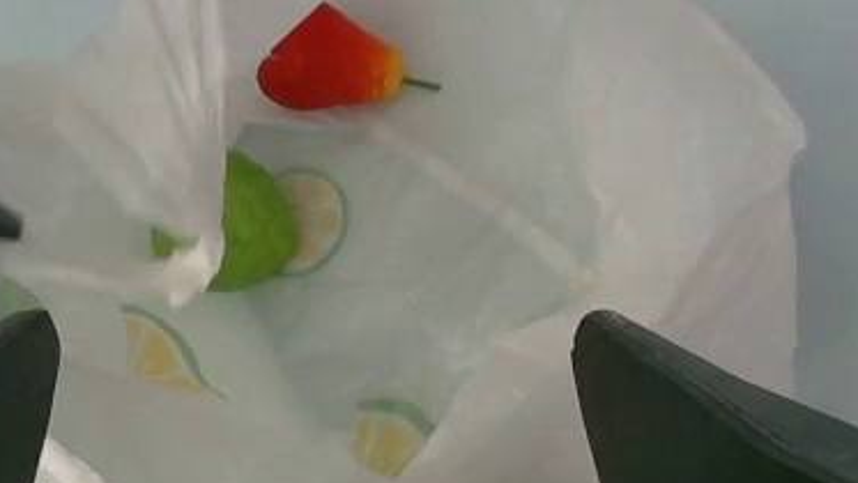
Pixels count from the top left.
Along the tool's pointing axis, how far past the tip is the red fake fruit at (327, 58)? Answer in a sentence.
To be level with the red fake fruit at (327, 58), the gripper must still advance 303 millimetres.
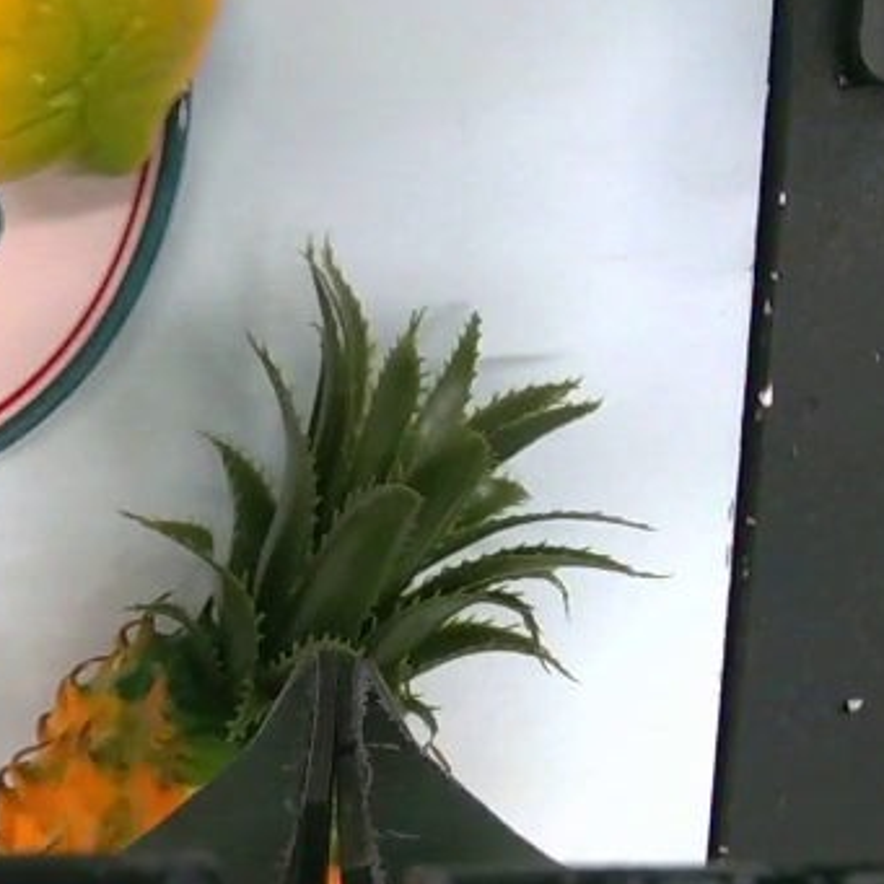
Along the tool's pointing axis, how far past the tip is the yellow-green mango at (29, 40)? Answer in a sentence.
To be level with the yellow-green mango at (29, 40), the gripper must still advance 76 millimetres.
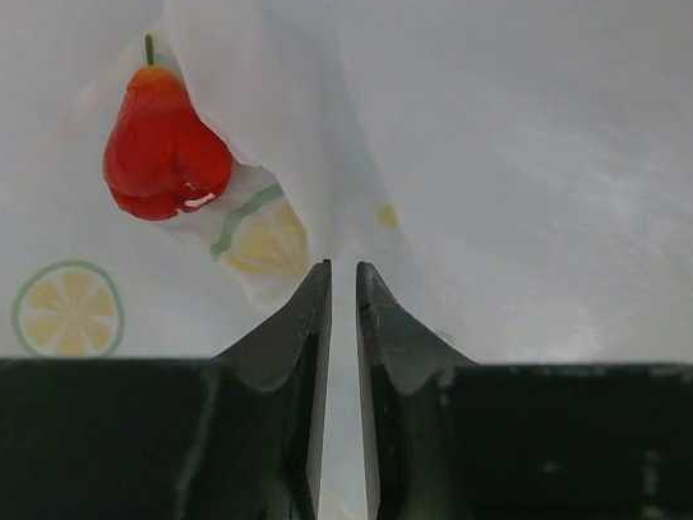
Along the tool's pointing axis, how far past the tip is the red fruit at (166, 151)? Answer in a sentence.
To be level with the red fruit at (166, 151), the gripper must still advance 97 millimetres.
